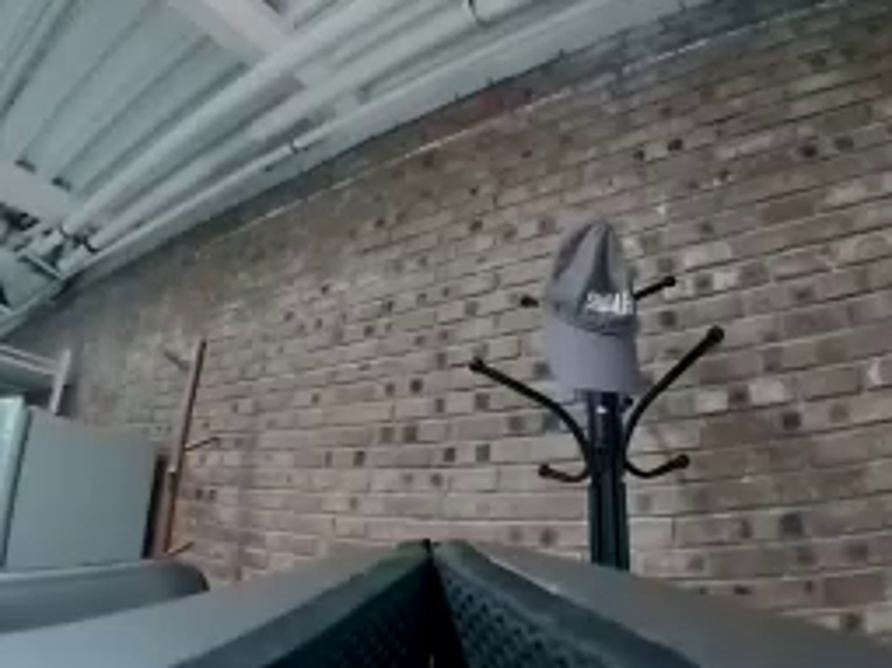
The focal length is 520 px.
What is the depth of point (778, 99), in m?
1.05
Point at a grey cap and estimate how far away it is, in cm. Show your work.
Location: (585, 295)
Endpoints: (547, 311), (634, 306)
Apparent span = √((634 − 547)² + (311 − 306)²) = 87 px
Actual span ≈ 11.0 cm
Depth = focal length × actual span ÷ apparent span = 520 × 11.0 ÷ 87 = 65.7 cm
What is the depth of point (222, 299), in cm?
202.0
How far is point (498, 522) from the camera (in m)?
1.06
